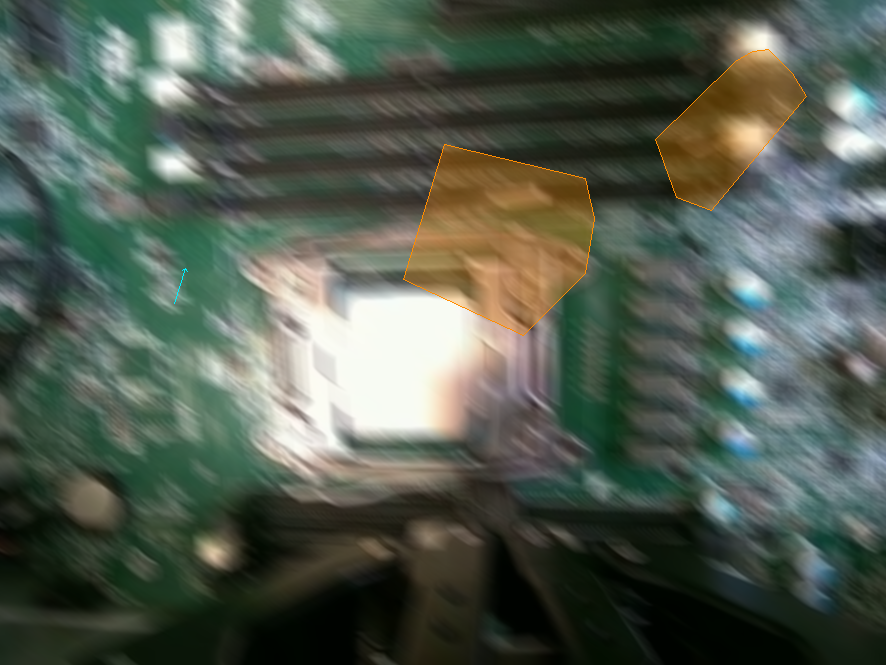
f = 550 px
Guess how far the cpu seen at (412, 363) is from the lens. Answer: 157 mm
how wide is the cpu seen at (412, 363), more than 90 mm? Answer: nope
